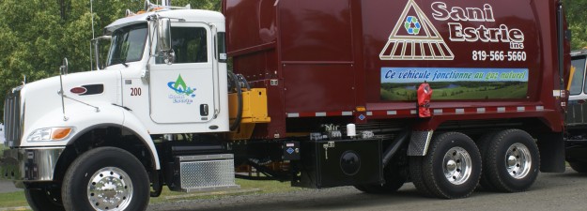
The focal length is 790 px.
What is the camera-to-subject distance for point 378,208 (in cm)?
1180

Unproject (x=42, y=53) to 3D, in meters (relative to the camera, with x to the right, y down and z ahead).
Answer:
(-7.28, -1.50, 22.80)

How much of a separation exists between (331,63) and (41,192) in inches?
181

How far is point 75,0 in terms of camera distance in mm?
24562

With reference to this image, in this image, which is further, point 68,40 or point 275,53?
point 68,40

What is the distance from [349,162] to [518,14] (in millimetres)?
4408

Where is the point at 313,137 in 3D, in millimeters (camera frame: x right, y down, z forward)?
(296, 479, 11789)

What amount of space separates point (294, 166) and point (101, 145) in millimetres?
2991

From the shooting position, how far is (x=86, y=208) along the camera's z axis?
9.78 meters

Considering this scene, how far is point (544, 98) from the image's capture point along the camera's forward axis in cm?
1395

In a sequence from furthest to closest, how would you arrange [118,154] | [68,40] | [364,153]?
[68,40]
[364,153]
[118,154]

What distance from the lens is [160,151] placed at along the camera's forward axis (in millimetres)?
11102

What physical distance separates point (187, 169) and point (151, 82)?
1.28 metres

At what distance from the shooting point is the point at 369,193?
14523mm

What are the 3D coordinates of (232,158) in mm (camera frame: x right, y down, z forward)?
(-860, 754, 11062)

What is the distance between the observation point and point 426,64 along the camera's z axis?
12.6m

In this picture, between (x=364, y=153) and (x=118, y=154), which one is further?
(x=364, y=153)

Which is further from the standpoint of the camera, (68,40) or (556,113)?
(68,40)

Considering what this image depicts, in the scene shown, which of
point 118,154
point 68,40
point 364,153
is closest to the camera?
point 118,154

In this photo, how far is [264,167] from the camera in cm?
1213

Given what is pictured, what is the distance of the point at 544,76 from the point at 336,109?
14.4 feet

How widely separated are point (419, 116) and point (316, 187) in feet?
7.26

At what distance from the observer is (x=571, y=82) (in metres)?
16.3
